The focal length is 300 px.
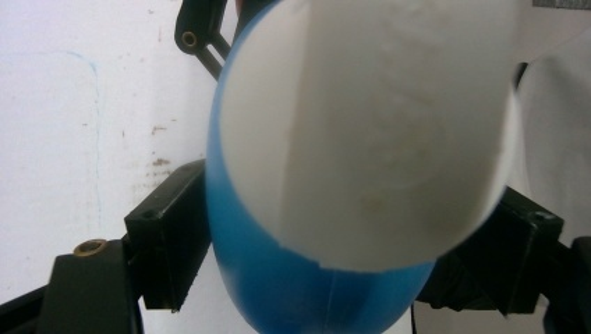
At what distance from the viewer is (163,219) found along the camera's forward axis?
7.1 cm

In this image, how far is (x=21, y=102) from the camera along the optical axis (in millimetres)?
297

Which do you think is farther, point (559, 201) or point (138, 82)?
point (559, 201)

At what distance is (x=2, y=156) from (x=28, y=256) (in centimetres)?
10.1

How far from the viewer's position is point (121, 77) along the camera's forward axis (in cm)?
30.2

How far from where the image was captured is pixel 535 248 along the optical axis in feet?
0.22

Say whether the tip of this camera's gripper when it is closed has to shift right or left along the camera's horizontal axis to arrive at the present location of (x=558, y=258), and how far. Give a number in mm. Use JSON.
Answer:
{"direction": "right", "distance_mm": 50}

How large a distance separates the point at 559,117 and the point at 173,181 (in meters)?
0.46

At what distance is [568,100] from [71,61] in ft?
1.83

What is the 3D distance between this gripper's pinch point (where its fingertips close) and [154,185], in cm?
23.4

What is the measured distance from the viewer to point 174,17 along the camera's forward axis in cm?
30.9

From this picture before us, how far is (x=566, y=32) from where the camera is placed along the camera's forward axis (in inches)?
38.85

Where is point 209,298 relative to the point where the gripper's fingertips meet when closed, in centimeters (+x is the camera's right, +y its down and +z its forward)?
(-9.2, 11.8, 17.5)

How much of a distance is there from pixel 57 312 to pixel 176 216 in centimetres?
3.0

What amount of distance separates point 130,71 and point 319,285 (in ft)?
1.03

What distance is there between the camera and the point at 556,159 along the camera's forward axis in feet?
1.19

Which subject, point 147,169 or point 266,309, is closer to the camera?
point 266,309

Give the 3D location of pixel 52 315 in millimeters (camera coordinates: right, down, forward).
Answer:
(-42, 25, 51)

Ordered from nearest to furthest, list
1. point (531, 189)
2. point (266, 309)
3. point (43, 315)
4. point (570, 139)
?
point (43, 315), point (266, 309), point (570, 139), point (531, 189)

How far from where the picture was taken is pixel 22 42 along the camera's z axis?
300 millimetres

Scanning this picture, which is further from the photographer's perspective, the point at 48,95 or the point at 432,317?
the point at 432,317

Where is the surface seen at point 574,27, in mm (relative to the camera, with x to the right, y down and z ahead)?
(916, -461, 990)

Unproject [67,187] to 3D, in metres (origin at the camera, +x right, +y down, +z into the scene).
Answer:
(-0.223, 0.019, 0.293)

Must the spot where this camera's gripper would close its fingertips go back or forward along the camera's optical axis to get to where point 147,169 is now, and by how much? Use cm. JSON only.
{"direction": "forward", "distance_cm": 18.3}

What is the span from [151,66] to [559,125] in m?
0.47

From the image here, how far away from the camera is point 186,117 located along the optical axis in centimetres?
30.2

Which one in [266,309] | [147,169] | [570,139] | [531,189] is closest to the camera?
[266,309]
